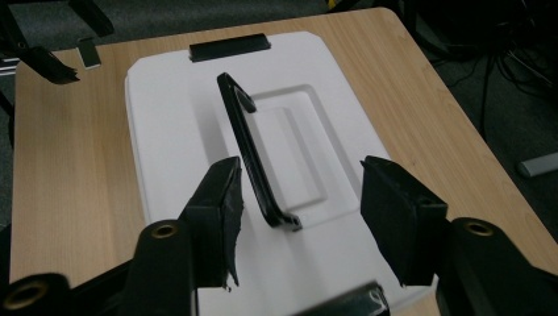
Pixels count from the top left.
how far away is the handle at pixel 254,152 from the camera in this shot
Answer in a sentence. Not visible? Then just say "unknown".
The handle at pixel 254,152 sits 180 millimeters from the camera.

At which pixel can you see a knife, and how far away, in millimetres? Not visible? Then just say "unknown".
unknown

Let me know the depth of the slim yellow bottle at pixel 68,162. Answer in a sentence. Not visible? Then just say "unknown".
unknown

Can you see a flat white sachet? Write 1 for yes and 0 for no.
0

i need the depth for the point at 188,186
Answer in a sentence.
From the lens, the point at 188,186 is about 195 millimeters away.

